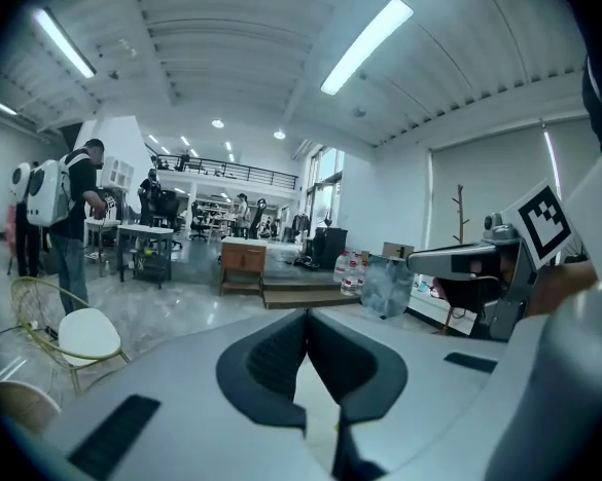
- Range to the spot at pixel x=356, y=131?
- Roughly 2.406 metres.
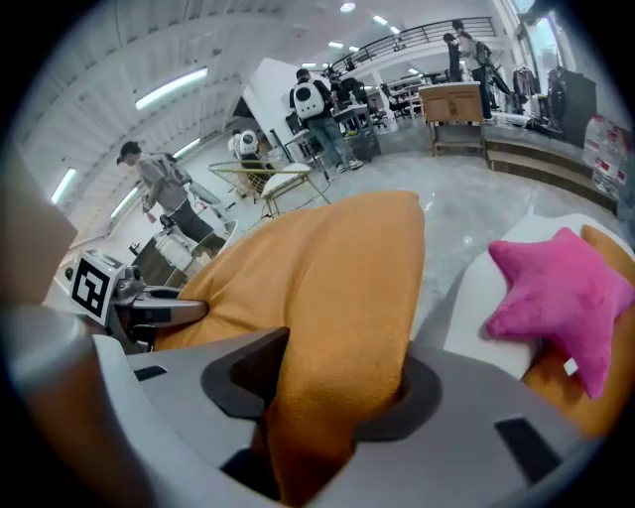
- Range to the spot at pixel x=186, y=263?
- Roughly 0.514 metres.
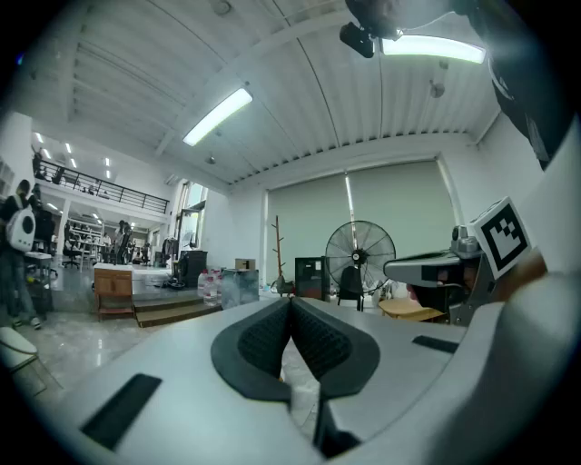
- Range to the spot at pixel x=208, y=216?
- Roughly 4.021 metres.
